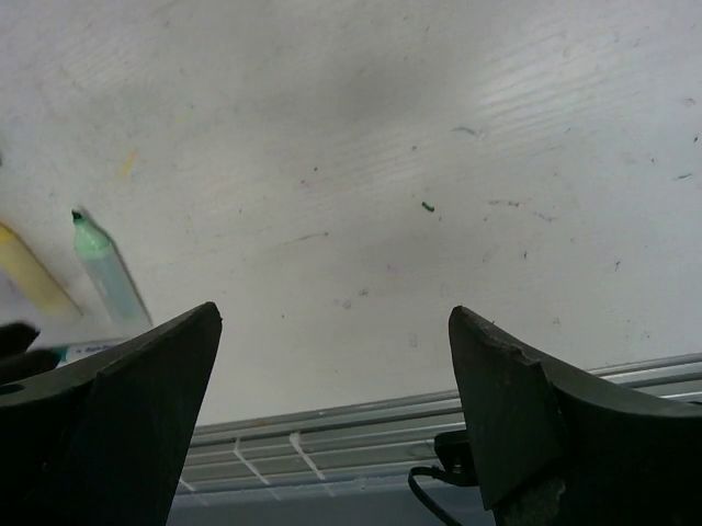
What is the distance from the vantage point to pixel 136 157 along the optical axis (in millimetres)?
244

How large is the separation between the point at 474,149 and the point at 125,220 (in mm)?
215

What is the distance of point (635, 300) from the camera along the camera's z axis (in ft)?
0.83

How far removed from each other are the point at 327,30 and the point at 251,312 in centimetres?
18.8

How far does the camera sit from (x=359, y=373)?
12.82 inches

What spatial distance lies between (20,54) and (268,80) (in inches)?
5.14

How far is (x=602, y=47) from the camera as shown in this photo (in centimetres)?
18.2

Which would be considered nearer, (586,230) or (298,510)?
(586,230)

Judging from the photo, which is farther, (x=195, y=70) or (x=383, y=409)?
(x=383, y=409)

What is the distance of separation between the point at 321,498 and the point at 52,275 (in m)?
0.33

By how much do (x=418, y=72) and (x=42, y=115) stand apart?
0.680 feet

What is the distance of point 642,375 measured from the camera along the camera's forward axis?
29.0cm

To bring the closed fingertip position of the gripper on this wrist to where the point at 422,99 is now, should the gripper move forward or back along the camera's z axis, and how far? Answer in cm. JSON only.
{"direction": "forward", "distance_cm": 5.6}

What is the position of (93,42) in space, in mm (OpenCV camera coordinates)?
(-127, -113, 210)

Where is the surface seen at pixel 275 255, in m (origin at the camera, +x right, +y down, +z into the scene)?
(-0.048, -0.009, 0.272)

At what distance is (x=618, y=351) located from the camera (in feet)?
0.92

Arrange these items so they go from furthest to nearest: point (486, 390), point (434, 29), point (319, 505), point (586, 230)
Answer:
point (319, 505), point (586, 230), point (434, 29), point (486, 390)

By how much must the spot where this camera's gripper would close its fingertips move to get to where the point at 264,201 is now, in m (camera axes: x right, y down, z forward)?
(-0.044, -0.056, 0.101)

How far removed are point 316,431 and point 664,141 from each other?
32.9cm

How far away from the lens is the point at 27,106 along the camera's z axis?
235 millimetres

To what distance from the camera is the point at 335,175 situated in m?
0.23

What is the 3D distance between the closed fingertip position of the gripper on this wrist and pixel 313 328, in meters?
0.16

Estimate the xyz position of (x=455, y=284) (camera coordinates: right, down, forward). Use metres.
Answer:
(0.064, 0.009, 0.265)

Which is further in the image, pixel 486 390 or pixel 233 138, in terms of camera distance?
pixel 233 138

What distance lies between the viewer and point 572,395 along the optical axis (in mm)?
76

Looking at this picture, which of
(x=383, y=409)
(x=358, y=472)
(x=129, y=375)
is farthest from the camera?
(x=358, y=472)

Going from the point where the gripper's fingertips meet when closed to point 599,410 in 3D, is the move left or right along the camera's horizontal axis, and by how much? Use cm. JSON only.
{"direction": "right", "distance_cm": 4.4}
